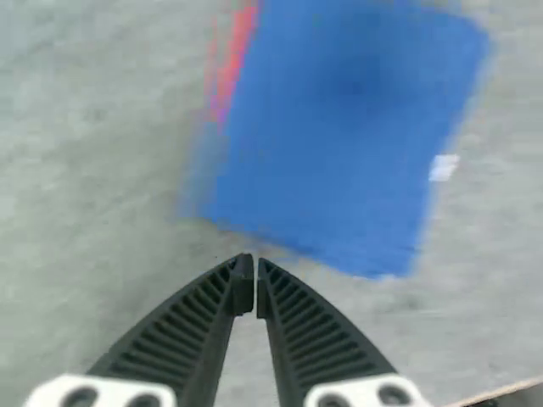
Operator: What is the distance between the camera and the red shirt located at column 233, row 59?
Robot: About 11 inches.
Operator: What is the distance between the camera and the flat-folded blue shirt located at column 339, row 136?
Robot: About 11 inches.
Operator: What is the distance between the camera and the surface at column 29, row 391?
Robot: About 10 inches.
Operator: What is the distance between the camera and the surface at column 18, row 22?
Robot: About 10 inches.
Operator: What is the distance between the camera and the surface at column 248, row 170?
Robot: About 11 inches.
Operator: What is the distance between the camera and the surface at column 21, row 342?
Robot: About 10 inches.
